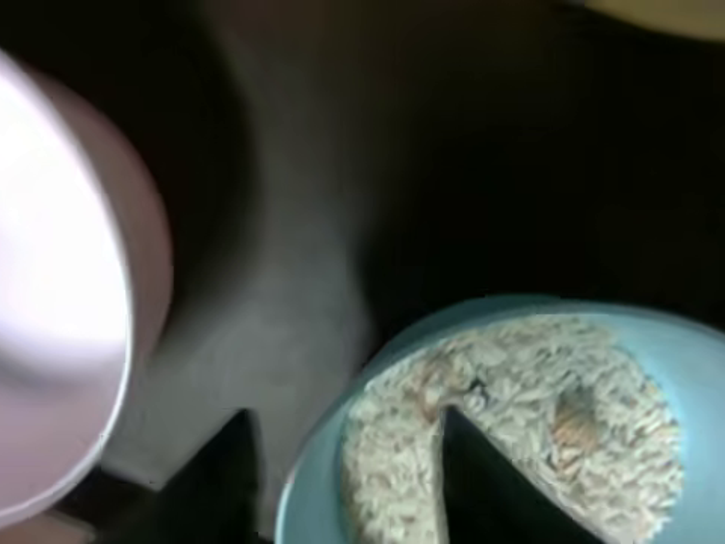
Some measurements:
Please give distance of the rice crumbs located at 524,378 from the light-blue bowl located at 707,454. I need it in cm. Format: JSON Answer: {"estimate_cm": 4.4}
How far is the rice crumbs located at 524,378 from me, looking through this camera? I need it in cm. Format: JSON Answer: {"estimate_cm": 13.6}
Is the point at 284,386 nearer the camera than the light-blue bowl located at 707,454, or is it the reverse? Format: JSON Answer: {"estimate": "light-blue bowl located at 707,454"}
how far apart the point at 186,378 and the point at 284,386
I need it in cm. Format: JSON Answer: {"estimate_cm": 3.2}
